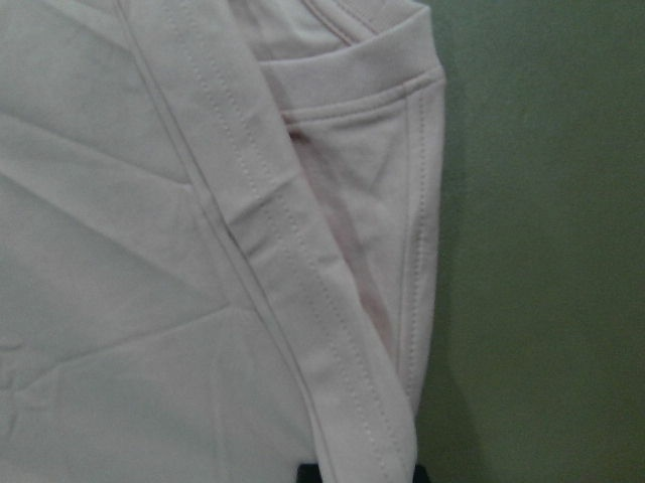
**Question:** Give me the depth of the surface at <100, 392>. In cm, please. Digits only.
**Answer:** 14.8

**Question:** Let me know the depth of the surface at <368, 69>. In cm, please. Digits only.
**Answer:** 14.8

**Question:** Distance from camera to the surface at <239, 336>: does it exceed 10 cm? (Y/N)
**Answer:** Y

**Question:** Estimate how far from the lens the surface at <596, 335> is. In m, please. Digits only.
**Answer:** 0.147

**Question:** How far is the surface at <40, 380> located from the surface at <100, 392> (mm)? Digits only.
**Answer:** 20

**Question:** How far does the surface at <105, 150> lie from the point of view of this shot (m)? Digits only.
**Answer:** 0.149

